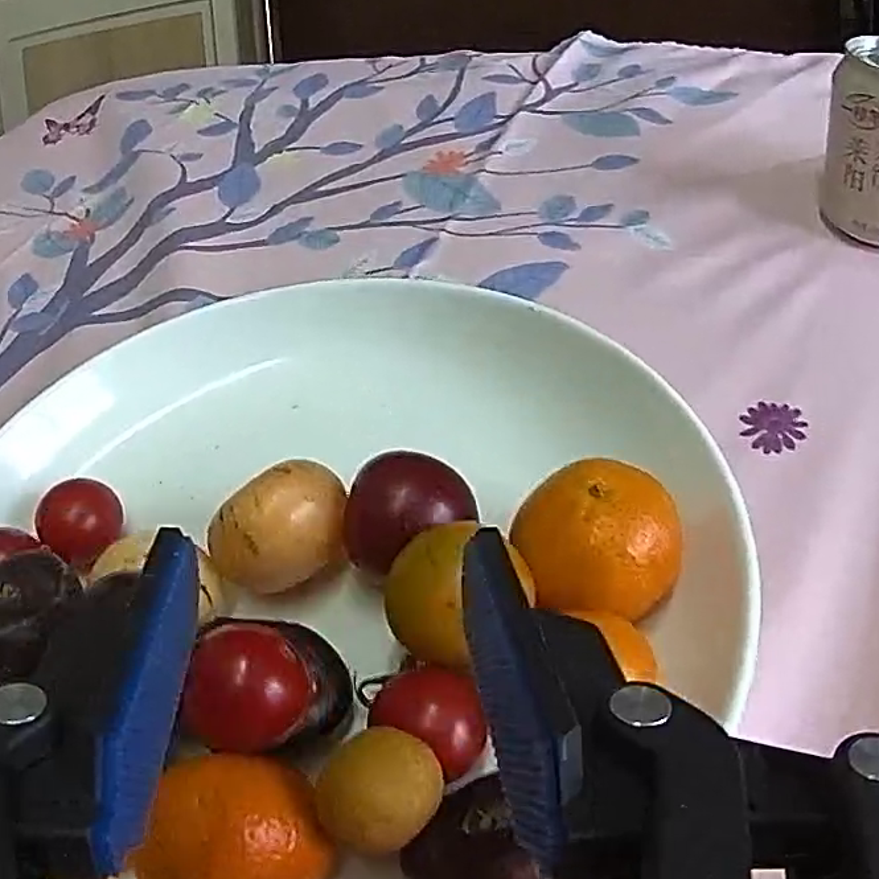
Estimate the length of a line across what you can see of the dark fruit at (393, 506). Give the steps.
Real size ~ 3.6 cm
Edges: (344, 538), (452, 470)
Size in the image = sqrt((452 - 344)**2 + (538 - 470)**2) = 128 px
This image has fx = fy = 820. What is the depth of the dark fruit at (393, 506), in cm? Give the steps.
Distance = focal length * real size / size in the image = 820 * 3.6 / 128 = 23.1 cm
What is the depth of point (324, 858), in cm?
15.6
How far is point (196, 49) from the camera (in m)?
1.23
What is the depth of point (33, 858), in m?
0.06
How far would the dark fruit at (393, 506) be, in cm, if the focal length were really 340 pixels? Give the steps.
Distance = focal length * real size / size in the image = 340 * 3.6 / 128 = 9.6 cm
